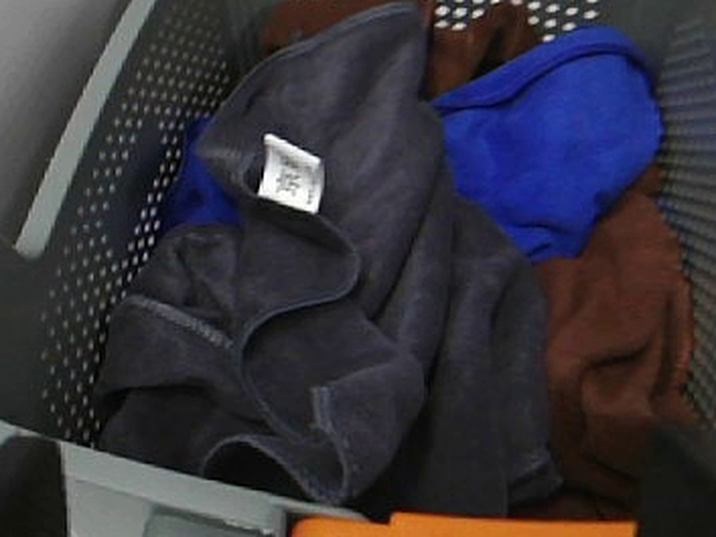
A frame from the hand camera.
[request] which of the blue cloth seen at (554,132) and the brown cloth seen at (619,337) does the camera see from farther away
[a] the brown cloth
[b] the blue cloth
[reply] [b]
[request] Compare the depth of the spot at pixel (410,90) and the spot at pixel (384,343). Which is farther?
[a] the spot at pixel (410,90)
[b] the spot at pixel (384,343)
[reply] [a]
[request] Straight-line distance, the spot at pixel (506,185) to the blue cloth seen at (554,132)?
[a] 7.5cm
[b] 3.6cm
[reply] [b]
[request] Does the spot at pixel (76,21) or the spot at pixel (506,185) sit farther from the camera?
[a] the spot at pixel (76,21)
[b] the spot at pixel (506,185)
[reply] [a]
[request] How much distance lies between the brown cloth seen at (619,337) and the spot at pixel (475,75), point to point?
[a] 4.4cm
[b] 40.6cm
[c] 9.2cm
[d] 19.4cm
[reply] [d]
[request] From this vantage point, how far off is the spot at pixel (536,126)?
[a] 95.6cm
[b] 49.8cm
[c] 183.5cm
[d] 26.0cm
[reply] [b]
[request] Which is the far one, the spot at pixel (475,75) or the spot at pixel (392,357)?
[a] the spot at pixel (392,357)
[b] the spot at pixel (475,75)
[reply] [b]
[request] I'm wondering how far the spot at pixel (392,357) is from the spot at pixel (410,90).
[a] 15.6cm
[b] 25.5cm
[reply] [a]
